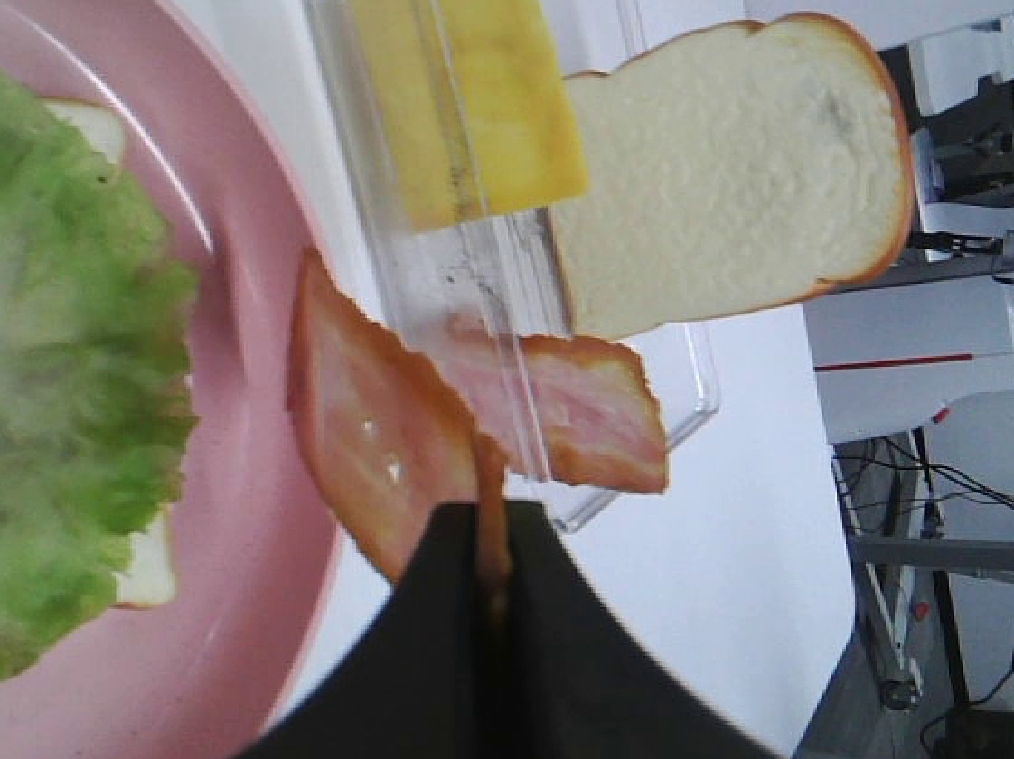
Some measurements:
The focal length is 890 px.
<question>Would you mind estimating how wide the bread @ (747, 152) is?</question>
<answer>129 millimetres</answer>
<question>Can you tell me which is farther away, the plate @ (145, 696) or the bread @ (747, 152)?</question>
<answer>The bread</answer>
